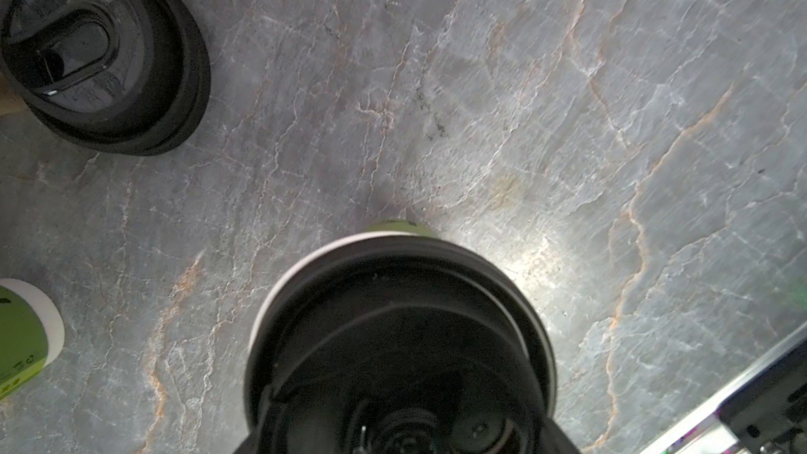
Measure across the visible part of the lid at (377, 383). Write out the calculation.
Physical span ≈ 7.6 cm
Edges: (250, 336), (537, 443)
Span in the image = √((537 − 250)² + (443 − 336)²) = 306 px
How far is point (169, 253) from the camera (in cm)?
21.5
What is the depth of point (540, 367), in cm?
9.6
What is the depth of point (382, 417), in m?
0.08
